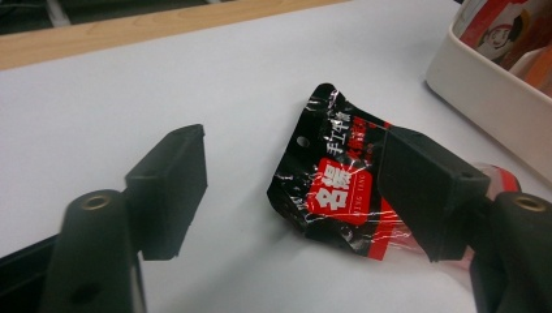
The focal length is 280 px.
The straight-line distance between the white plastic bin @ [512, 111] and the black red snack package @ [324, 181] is 0.159 m.
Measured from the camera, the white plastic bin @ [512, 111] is 0.206 m away.
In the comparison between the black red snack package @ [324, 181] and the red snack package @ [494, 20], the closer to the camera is the black red snack package.
